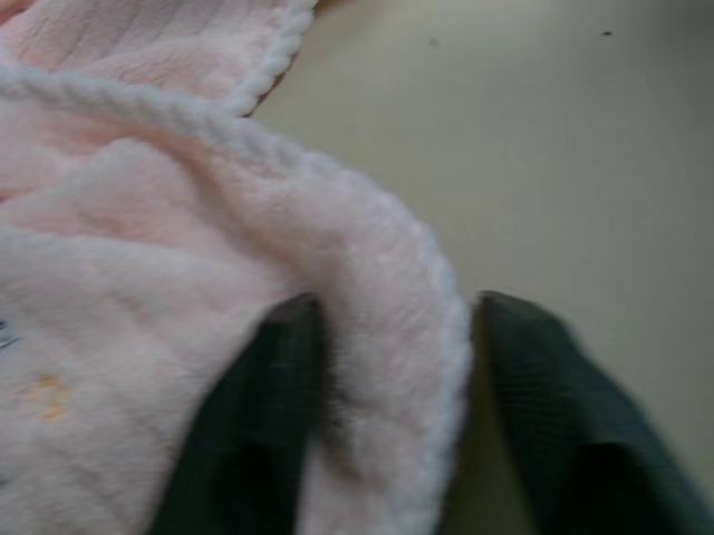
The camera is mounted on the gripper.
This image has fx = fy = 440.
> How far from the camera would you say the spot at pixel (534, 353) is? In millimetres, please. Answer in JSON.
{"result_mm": 85}
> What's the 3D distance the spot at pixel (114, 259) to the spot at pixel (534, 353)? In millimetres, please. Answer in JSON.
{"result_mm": 94}
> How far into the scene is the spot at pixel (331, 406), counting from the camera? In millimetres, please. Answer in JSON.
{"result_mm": 87}
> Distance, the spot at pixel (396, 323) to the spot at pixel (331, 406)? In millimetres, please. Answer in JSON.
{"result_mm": 21}
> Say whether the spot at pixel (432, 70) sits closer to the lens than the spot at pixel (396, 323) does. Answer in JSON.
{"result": false}
